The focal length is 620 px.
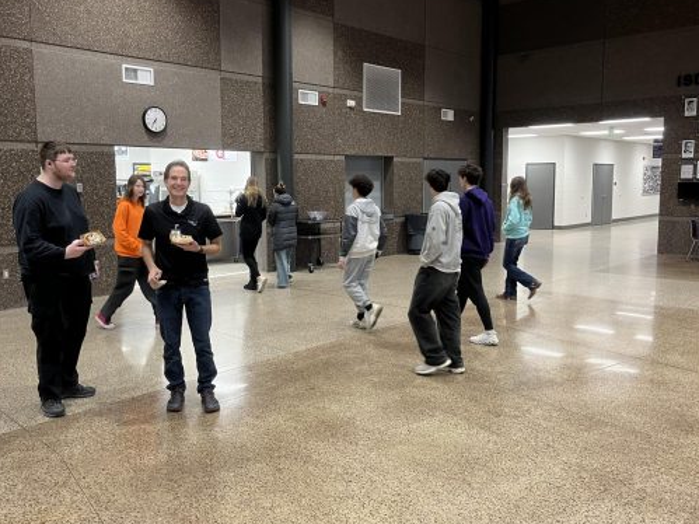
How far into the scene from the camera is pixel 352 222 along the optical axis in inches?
229

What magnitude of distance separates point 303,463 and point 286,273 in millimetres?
5443

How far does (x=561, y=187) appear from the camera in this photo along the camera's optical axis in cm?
1862

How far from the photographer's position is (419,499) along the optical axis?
2872mm

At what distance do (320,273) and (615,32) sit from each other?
7.79 m

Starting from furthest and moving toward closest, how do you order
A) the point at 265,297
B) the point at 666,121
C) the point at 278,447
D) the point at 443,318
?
the point at 666,121 → the point at 265,297 → the point at 443,318 → the point at 278,447

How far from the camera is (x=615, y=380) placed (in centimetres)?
458

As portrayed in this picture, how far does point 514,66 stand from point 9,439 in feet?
42.1

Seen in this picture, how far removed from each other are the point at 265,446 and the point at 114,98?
5.98 meters

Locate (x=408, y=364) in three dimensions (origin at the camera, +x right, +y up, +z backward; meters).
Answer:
(0.46, -0.82, -4.97)

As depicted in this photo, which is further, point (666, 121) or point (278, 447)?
point (666, 121)

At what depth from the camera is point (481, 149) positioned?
1396cm

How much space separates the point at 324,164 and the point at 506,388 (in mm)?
6951

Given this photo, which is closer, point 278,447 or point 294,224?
point 278,447

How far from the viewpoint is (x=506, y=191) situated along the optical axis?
14554mm

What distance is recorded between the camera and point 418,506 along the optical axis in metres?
2.81

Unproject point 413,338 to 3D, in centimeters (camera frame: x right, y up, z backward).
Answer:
(60, -71, -584)

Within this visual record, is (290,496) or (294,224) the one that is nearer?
(290,496)

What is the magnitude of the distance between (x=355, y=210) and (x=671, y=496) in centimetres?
356

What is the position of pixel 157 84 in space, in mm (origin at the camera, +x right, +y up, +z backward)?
(-2596, 2396, -8273)

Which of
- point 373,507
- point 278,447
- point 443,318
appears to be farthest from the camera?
point 443,318

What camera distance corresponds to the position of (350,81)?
1099 centimetres

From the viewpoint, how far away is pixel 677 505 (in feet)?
9.36
